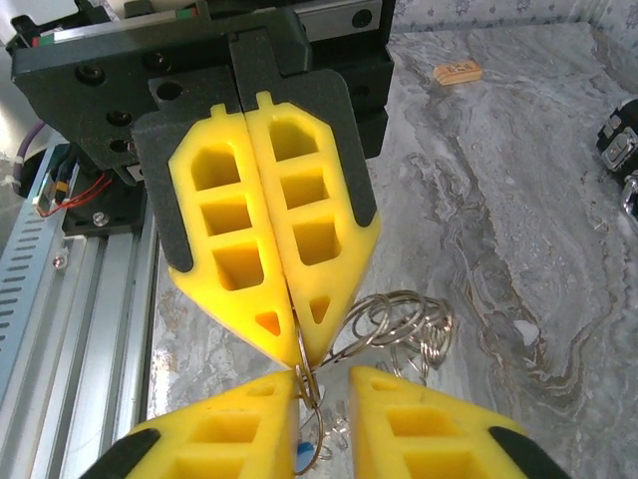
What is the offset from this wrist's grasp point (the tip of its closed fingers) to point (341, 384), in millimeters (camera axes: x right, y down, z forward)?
(14, 68, 185)

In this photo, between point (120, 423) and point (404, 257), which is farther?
point (404, 257)

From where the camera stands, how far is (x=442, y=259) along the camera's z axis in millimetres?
351

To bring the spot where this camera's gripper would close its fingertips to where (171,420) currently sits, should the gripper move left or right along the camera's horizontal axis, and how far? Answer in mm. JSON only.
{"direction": "left", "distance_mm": 27}

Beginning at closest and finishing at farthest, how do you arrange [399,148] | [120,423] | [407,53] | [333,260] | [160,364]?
[333,260] → [120,423] → [160,364] → [399,148] → [407,53]

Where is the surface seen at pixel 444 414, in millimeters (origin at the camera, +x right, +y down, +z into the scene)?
(22, 31, 69)

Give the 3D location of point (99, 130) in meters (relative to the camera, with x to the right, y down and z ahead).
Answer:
(-0.063, -0.031, 0.109)

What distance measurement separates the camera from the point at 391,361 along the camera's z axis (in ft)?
0.945

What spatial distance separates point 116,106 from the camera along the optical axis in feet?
0.342

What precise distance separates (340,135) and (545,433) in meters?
0.273

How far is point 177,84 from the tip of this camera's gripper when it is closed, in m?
0.084

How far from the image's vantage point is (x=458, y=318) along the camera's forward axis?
31.4cm

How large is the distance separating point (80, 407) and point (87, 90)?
9.89 inches

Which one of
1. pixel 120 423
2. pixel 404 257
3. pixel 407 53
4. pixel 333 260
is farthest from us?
pixel 407 53

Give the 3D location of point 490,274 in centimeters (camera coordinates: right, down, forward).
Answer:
(15.0, 3.1, 34.2)

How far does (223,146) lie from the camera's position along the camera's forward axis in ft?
0.299

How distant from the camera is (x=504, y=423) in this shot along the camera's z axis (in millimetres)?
64

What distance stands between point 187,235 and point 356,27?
82 millimetres

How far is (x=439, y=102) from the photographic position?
50.9cm

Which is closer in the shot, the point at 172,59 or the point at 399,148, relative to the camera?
the point at 172,59

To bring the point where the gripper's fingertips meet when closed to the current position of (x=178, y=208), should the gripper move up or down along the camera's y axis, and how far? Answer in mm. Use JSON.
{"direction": "up", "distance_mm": 43}

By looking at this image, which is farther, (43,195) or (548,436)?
(43,195)

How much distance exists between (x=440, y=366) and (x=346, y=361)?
70 millimetres

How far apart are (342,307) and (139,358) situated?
0.253 meters

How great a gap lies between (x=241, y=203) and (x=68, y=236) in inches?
13.34

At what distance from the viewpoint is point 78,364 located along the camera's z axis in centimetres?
28.4

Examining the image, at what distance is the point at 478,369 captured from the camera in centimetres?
28.8
